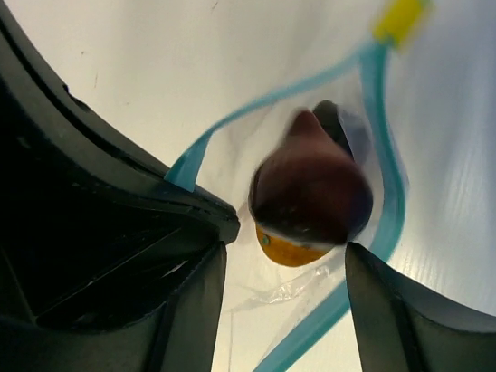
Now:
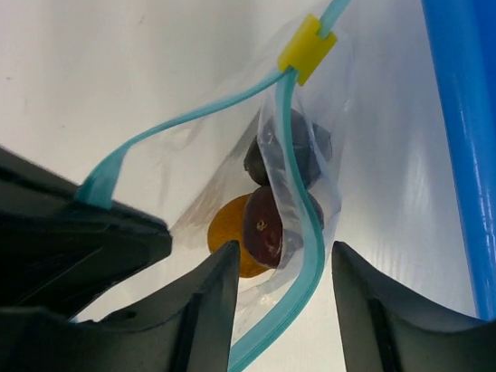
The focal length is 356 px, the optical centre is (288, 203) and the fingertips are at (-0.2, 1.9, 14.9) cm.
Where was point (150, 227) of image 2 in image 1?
[223, 212]
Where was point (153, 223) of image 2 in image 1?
[225, 208]
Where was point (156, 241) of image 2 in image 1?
[226, 226]
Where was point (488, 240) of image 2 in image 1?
out of view
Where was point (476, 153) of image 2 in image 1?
out of view
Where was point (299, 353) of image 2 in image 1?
[330, 349]
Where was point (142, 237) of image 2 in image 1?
[216, 221]
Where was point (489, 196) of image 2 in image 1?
out of view
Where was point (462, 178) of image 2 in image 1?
out of view
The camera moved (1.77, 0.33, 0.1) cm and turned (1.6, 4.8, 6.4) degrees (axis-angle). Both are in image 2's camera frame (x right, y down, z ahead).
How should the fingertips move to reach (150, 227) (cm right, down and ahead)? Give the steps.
In image 1: (223, 212)
Lens distortion: small
Without the rotation = (223, 212) rotated by (-1.6, -4.8, -6.4) degrees = (194, 231)
Parallax in x = 194 - 150 = 44 px
Pixels from centre = 194 - 288 = -94 px
Depth = (focal length · move right - pixels from centre · move ahead) / parallax = (356 · 1.77 - (-94) · 0.1) / 44 = (630.12 - (-9.4)) / 44 = 639.52 / 44 = 14.5 cm
Right of the camera = (x - centre x) · depth / focal length = (150 - 288) · 14.5 / 356 = -5.6 cm
Down from the camera = (y - centre y) · depth / focal length = (227 - 203) · 14.5 / 356 = 1.0 cm
From the fingertips = (right, down, depth) - fingertips = (-5.6, 1.0, 14.5) - (-0.2, 1.9, 14.9) = (-5.4, -0.9, -0.4) cm
Between the fingers? no
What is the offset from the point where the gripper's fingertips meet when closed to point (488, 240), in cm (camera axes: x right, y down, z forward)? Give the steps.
In image 1: out of view, so can't triangulate
Depth by eye ≈ 15.1 cm
Right of the camera = (x - centre x) · depth / focal length = (488 - 288) · 15.1 / 356 = 8.5 cm
Down from the camera = (y - centre y) · depth / focal length = (240 - 203) · 15.1 / 356 = 1.6 cm
From the fingertips = (right, down, depth) - fingertips = (8.5, 1.6, 15.1) - (-0.2, 1.9, 14.9) = (8.7, -0.3, 0.2) cm
Between the fingers? no
